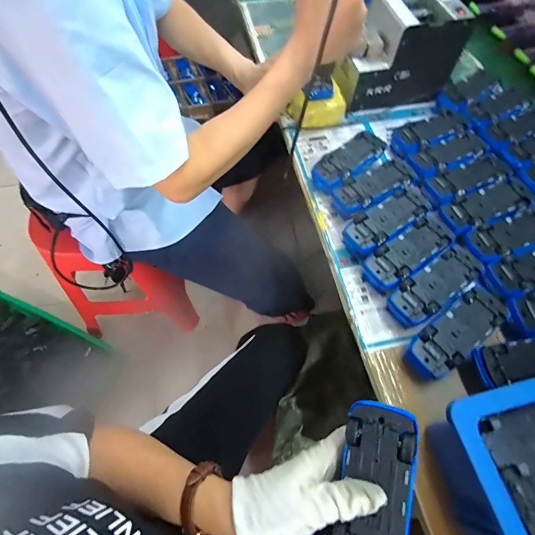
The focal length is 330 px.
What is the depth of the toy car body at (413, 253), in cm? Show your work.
Edge pixels: (367, 282), (444, 223)
Physical size ≈ 13.2 cm
Size in the image = √((444 - 367)² + (282 - 223)²) = 97 px
Depth = focal length × physical size / size in the image = 330 × 13.2 / 97 = 44.9 cm
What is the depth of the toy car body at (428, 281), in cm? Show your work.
Edge pixels: (393, 316), (475, 257)
Physical size ≈ 13.0 cm
Size in the image = √((475 - 393)² + (316 - 257)²) = 101 px
Depth = focal length × physical size / size in the image = 330 × 13.0 / 101 = 42.5 cm
